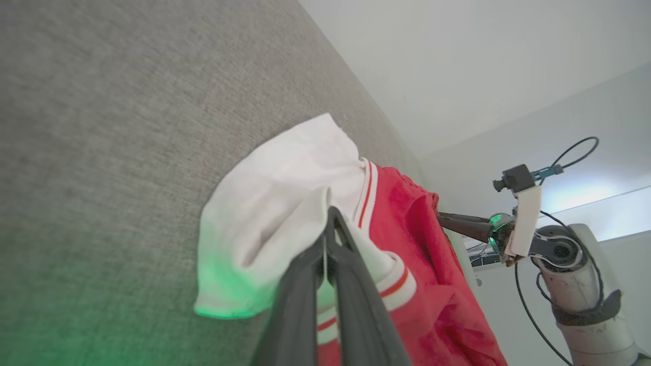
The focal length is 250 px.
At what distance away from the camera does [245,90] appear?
0.131 m

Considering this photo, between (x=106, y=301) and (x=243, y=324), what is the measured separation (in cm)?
4.6

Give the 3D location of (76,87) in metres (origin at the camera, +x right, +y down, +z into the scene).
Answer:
(-0.080, -0.029, 0.077)

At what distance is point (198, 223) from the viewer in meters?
0.094

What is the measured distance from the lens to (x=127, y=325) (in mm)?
72

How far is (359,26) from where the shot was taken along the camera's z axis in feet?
1.500

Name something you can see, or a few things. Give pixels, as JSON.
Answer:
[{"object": "red-striped seam band", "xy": [366, 188]}]

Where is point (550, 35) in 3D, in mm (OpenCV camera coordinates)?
(441, -276, 462)

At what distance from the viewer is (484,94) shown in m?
0.590

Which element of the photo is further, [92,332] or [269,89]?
[269,89]

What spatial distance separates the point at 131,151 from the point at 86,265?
0.037 meters

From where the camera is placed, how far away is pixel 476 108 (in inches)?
24.64

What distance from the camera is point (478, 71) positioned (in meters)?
0.537

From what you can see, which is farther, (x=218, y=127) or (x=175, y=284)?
(x=218, y=127)

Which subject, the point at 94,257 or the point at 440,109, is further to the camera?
the point at 440,109

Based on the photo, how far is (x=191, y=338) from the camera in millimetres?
83

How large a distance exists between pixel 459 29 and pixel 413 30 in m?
0.086

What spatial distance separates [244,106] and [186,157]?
43mm
